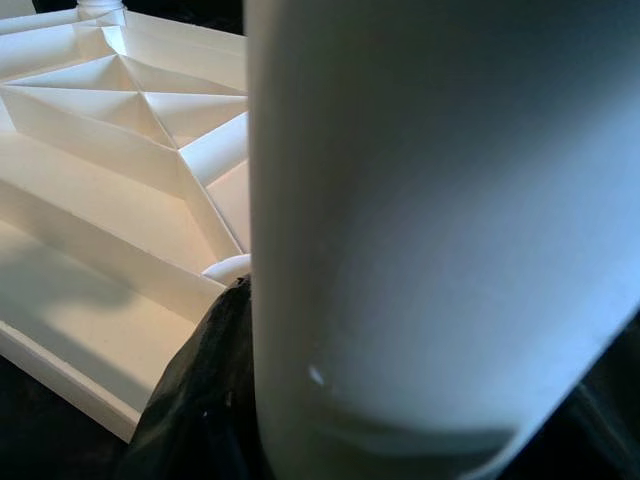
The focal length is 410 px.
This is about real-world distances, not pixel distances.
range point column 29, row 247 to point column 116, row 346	0.075 metres.
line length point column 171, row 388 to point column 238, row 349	0.011 metres.
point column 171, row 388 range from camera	0.062 metres.
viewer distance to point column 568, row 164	0.046 metres.
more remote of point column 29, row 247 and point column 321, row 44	Point column 29, row 247.
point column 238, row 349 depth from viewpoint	0.064 metres.
